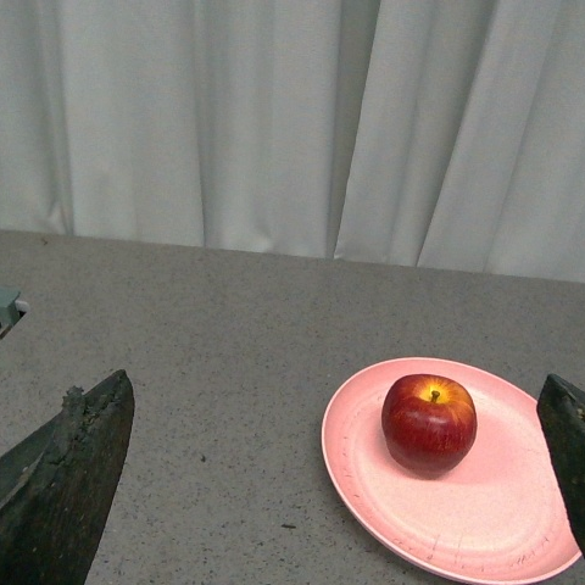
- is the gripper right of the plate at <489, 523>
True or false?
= False
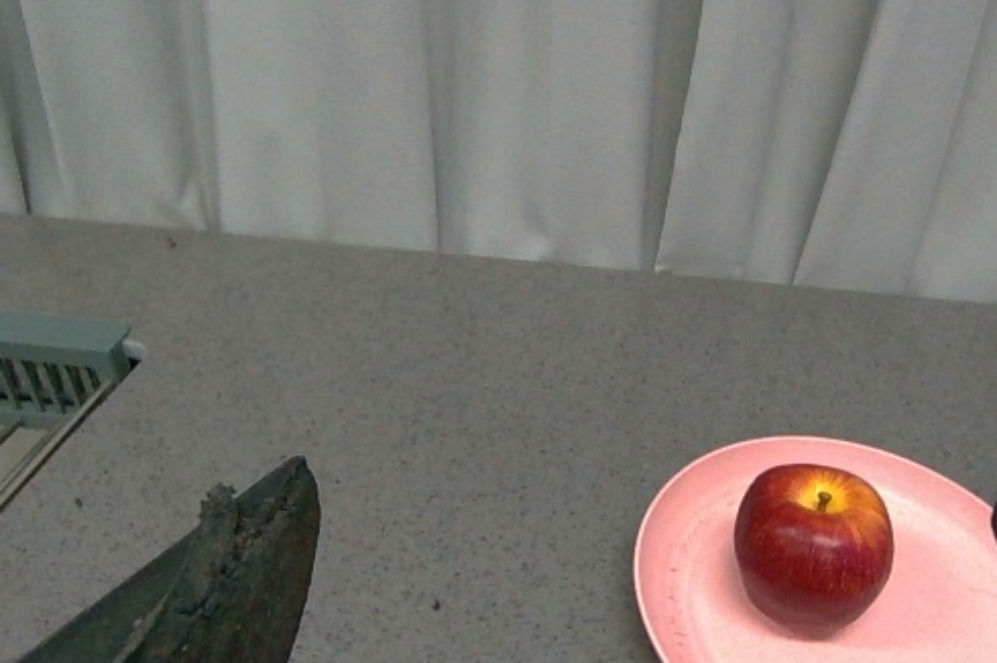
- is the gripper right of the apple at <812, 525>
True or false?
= False
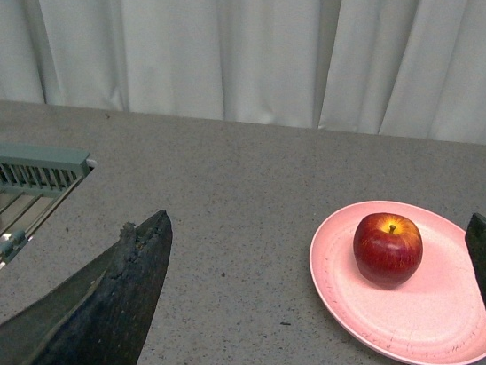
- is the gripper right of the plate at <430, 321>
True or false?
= False
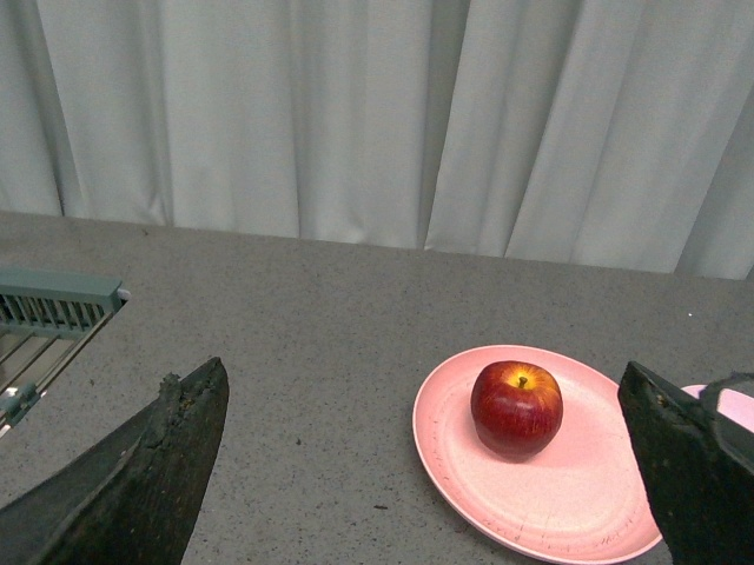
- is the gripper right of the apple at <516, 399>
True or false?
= False
